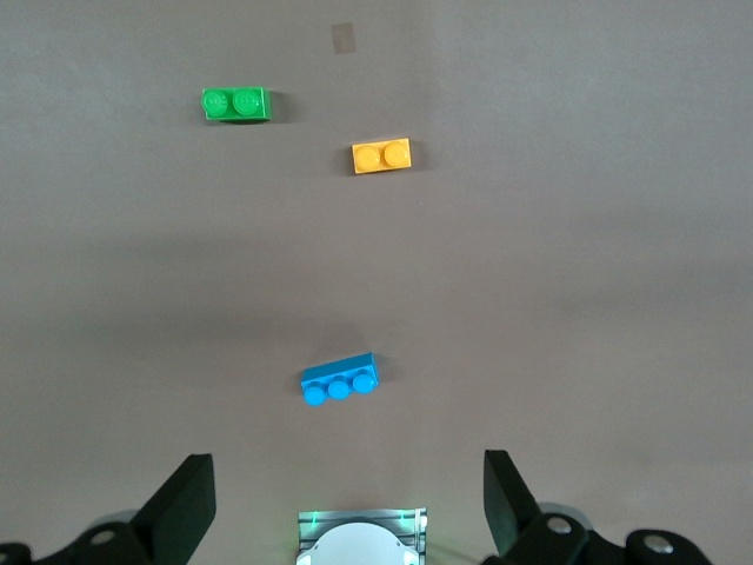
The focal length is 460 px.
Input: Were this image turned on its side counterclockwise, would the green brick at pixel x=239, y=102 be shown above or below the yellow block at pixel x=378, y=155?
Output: Below
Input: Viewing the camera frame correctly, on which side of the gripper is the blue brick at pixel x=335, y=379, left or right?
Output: Left
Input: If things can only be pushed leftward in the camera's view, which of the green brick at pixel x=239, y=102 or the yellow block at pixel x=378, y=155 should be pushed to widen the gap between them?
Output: The green brick
